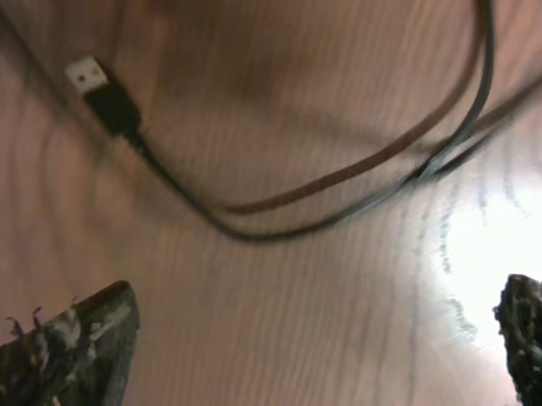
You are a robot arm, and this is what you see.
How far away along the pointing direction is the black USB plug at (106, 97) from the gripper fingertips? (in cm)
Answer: roughly 11.3 cm
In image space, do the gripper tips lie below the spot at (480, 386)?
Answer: no
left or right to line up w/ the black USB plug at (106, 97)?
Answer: left
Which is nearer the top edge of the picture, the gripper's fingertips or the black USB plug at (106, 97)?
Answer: the black USB plug at (106, 97)
